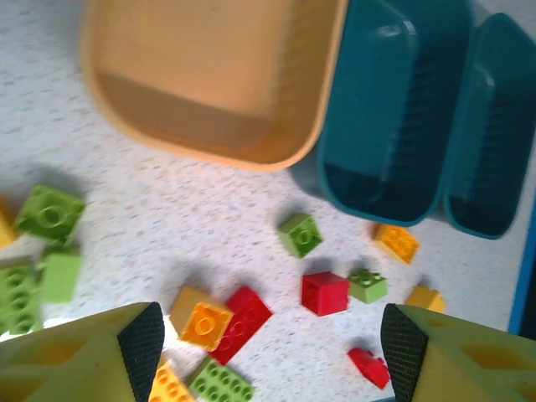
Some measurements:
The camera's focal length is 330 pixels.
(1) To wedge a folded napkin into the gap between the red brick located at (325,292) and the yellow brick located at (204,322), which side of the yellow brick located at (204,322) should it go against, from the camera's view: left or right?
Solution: Right.
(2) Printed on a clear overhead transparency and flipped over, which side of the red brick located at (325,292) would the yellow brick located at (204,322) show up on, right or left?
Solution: Right.
